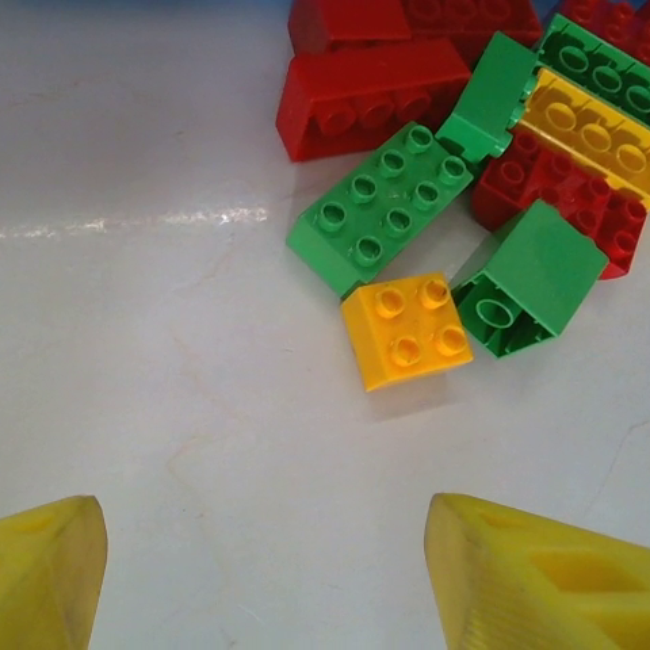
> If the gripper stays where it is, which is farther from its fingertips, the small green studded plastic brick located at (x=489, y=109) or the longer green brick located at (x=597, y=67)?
longer green brick
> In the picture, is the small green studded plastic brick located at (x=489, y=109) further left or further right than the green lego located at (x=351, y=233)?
right
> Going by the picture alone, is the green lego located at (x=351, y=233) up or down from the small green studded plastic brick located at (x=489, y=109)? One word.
down
